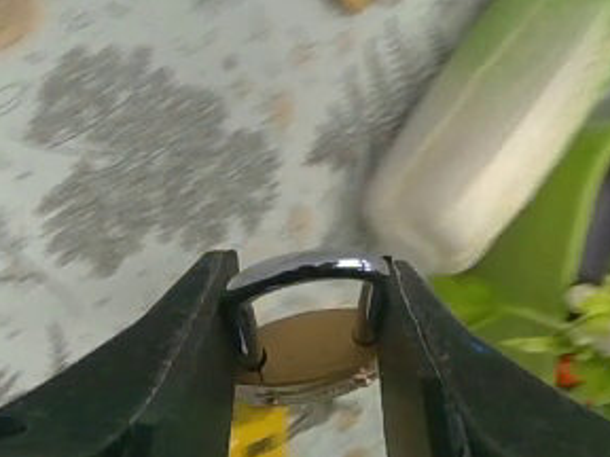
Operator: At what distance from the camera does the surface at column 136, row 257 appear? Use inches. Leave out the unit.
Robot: 13.3
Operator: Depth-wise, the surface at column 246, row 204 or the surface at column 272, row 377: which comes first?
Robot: surface at column 272, row 377
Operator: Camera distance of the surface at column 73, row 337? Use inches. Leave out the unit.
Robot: 12.9
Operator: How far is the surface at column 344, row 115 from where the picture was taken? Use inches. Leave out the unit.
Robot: 16.1
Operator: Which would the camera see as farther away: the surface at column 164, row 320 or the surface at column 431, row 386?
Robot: surface at column 164, row 320
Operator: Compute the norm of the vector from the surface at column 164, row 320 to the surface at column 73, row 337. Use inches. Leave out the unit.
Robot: 9.1
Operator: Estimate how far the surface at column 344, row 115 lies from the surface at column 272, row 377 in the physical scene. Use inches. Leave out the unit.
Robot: 10.6
